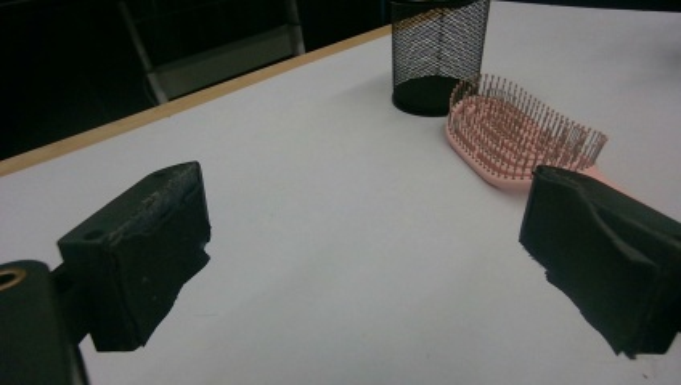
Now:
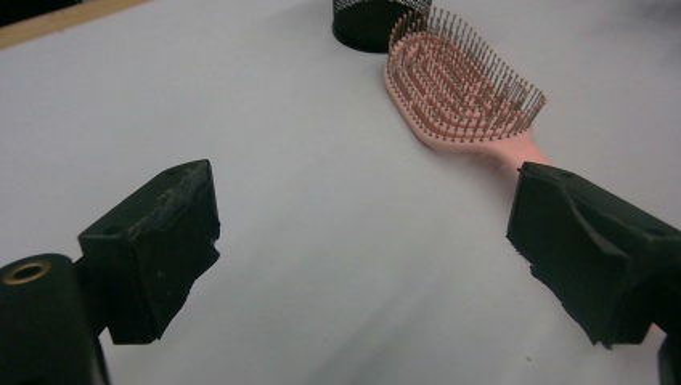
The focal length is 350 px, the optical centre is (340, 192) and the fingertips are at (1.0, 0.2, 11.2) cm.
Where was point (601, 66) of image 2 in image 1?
[655, 112]
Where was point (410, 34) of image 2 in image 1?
[466, 97]
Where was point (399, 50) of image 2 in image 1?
[458, 110]
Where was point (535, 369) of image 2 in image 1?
out of view
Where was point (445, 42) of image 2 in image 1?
[499, 101]
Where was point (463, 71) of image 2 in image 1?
[519, 121]
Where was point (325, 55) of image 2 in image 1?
[388, 121]
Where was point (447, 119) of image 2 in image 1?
[512, 161]
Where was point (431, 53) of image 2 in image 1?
[487, 111]
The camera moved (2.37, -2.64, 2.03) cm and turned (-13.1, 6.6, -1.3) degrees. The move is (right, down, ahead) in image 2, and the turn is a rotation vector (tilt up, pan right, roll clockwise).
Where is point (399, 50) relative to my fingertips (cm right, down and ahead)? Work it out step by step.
Match in image 1: (458, 110)
Lens distortion: small
Without the rotation = (458, 110) rotated by (13.1, -6.6, 1.3) degrees = (425, 26)
Shift in x = 425 − 399 = 26 px
Pixels from centre = 425 − 340 = 85 px
Depth = (focal length × move right − pixels from centre × move ahead) / shift = (350 × 2.37 − 85 × 2.03) / 26 = (829.5 − 172.55) / 26 = 656.95 / 26 = 25.3 cm
Right of the camera = (x − centre x) × depth / focal length = (399 − 340) × 25.3 / 350 = 4.3 cm
Down from the camera = (y − centre y) × depth / focal length = (50 − 192) × 25.3 / 350 = -10.3 cm
From the fingertips = (right, down, depth) − fingertips = (4.3, -10.3, 25.3) − (1.0, 0.2, 11.2) = (3.3, -10.5, 14.1) cm
Would closing now pinch that exact spot? no
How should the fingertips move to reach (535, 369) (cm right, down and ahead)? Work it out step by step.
Match in image 1: out of view, so can't triangulate
Depth ≈ 13.7 cm
Right of the camera = (x − centre x) × depth / focal length = (535 − 340) × 13.7 / 350 = 7.6 cm
Down from the camera = (y − centre y) × depth / focal length = (369 − 192) × 13.7 / 350 = 6.9 cm
From the fingertips = (right, down, depth) − fingertips = (7.6, 6.9, 13.7) − (1.0, 0.2, 11.2) = (6.6, 6.7, 2.5) cm
Would closing now pinch that exact spot? no
